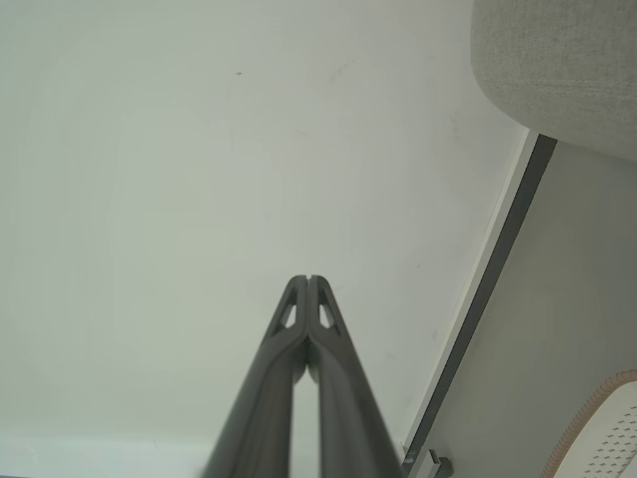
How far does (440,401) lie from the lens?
36.38 inches

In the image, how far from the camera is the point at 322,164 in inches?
24.29

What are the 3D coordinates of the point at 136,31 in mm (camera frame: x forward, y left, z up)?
(508, 282, 321)

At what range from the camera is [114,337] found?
75.5 cm

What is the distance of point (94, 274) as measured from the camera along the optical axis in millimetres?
679

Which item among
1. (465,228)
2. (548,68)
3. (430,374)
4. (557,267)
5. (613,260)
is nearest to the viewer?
(548,68)

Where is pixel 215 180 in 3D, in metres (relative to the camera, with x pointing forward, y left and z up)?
(0.615, 0.195, 0.110)

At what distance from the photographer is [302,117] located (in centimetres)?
58.0

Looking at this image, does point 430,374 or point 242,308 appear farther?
point 430,374

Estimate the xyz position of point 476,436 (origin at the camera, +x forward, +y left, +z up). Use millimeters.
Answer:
(762, -390, -489)

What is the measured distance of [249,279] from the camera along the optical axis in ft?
2.338

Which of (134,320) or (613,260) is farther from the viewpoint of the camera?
(134,320)

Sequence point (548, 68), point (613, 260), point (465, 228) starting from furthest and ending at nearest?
1. point (465, 228)
2. point (613, 260)
3. point (548, 68)

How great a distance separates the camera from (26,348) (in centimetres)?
74.7

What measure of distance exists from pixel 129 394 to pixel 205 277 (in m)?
0.459

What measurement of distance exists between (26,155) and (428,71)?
28.45 inches

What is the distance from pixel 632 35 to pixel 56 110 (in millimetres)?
725

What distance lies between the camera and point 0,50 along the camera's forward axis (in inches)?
19.65

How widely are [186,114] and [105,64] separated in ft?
0.462

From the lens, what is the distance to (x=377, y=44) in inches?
21.29

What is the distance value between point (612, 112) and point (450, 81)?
0.412 m

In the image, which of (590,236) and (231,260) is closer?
(590,236)

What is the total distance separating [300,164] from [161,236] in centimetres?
31.8
